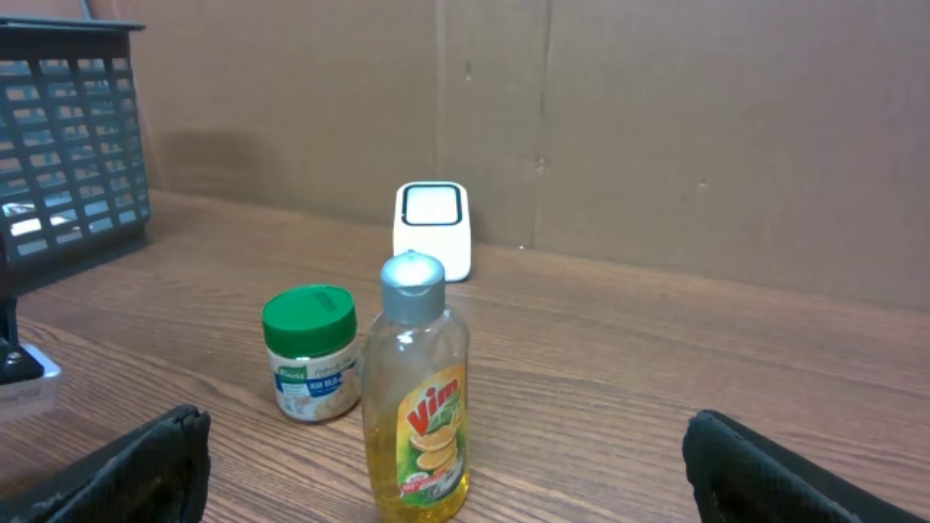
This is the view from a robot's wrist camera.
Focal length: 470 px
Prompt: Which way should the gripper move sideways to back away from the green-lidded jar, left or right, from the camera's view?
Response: Right.

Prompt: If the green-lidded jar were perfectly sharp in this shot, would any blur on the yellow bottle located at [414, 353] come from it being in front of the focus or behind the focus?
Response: In front of the focus.

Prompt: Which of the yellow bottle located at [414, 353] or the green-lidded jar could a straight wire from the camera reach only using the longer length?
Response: The green-lidded jar.

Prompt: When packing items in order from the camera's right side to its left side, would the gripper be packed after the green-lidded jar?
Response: No.

